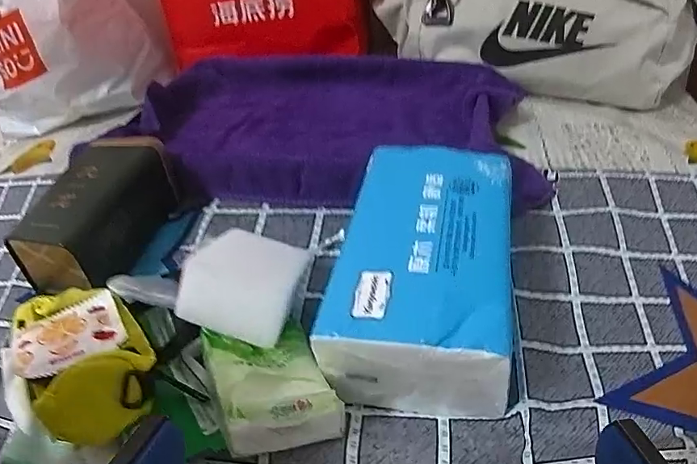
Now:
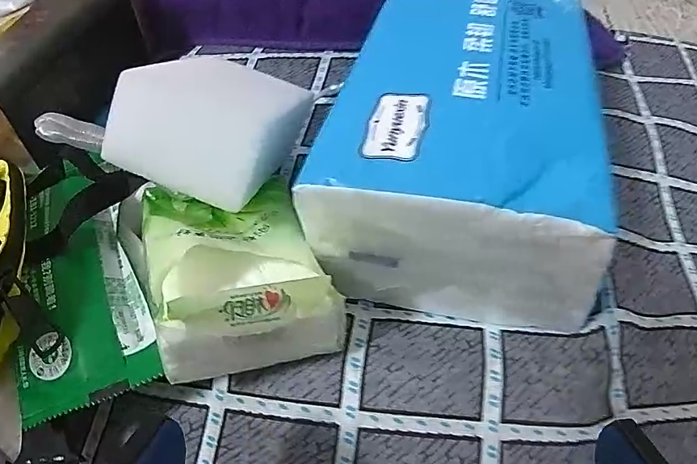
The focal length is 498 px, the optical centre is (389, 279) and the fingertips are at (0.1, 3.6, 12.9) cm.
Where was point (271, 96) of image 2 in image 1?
[286, 267]
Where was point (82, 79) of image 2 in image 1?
[129, 226]
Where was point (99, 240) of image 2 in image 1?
[169, 362]
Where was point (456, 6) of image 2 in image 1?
[413, 189]
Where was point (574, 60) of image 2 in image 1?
[493, 230]
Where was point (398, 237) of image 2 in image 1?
[375, 364]
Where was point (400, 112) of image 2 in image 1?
[374, 285]
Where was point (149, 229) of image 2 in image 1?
[212, 357]
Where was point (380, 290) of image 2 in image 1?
[368, 396]
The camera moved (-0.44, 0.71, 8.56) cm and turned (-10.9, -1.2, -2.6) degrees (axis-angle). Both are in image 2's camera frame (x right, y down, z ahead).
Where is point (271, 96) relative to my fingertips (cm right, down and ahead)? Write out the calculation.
Same point in image 1: (286, 267)
Lens distortion: too large to triangulate
Depth ≈ 15.8 cm
Right of the camera ≈ -4.0 cm
Down from the camera ≈ -6.2 cm
Offset = (right, down, depth) − fingertips = (-4.0, -6.2, 15.8) − (0.1, 3.6, 12.9) = (-4.1, -9.8, 2.9) cm
If I closed now, would that point be between the fingertips? no
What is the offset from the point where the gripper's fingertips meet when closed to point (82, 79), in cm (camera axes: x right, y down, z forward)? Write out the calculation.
Same point in image 1: (129, 226)
Lens distortion: too large to triangulate
Depth ≈ 21.7 cm
Right of the camera ≈ -16.6 cm
Down from the camera ≈ -10.9 cm
Offset = (right, down, depth) − fingertips = (-16.6, -10.9, 21.7) − (0.1, 3.6, 12.9) = (-16.7, -14.5, 8.8) cm
If I closed now, would that point be between the fingertips? no
